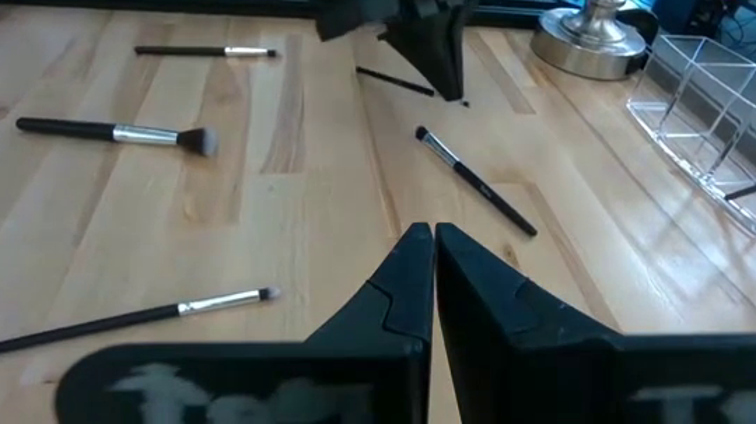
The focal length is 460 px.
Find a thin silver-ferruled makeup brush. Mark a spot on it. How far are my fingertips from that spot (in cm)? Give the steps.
Where the fingertips would meet: pixel (442, 245), depth ≈ 10.9 cm
Thin silver-ferruled makeup brush: pixel (196, 139), depth ≈ 32.8 cm
Forward = object depth - fingertip depth = 32.8 - 10.9 = 21.9 cm
Right of the fingertips ≈ -15.6 cm
Down from the fingertips ≈ -3.9 cm
Total distance = sqrt(forward^2 + right^2 + down^2) = sqrt(21.9^2 + (-15.6)^2 + (-3.9)^2) = 27.2 cm
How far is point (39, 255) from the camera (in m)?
0.252
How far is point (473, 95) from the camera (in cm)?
45.1
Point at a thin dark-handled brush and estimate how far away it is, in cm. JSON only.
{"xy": [171, 311], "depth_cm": 23.4}
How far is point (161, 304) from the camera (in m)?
0.240
